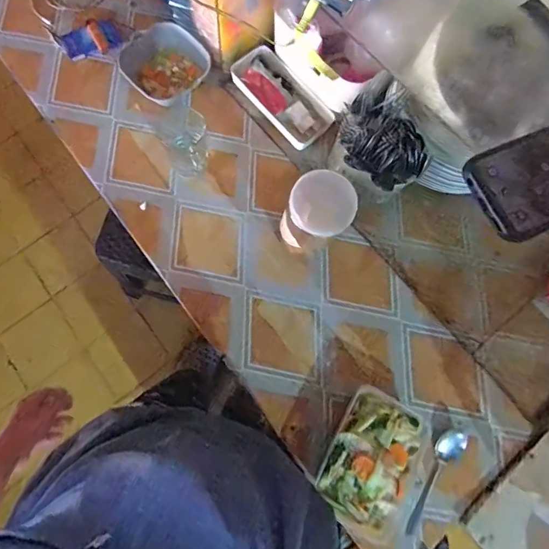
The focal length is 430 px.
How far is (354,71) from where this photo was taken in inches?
28.90

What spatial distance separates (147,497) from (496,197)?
369 millimetres

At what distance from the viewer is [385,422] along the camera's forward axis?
664 mm

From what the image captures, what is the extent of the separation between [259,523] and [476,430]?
1.525 ft

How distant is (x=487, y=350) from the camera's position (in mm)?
745

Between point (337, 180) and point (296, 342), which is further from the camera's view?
point (296, 342)

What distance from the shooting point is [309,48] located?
0.64 metres

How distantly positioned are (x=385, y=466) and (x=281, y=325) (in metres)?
0.24

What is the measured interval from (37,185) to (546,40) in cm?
164.5

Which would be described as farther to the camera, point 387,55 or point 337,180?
point 387,55

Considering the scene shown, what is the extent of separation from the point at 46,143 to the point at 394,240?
1439 mm

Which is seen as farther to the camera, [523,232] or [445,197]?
[445,197]

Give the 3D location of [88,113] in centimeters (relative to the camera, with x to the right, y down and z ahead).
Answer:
(-35.6, -30.9, 75.8)

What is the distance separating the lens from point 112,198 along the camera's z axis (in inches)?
27.99

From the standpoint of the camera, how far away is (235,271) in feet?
2.38

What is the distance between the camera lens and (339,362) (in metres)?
0.72

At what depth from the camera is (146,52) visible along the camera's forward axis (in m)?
0.72

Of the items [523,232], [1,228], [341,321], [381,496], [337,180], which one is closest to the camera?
[523,232]

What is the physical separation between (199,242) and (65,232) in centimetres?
99.0

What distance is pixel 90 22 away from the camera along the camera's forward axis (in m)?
0.73

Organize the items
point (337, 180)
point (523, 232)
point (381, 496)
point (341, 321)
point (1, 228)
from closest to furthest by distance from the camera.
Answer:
point (523, 232) → point (337, 180) → point (381, 496) → point (341, 321) → point (1, 228)

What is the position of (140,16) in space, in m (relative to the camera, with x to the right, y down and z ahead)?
(-0.280, -0.541, 0.800)

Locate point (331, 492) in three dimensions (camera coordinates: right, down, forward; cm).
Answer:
(7.7, 29.1, 65.5)
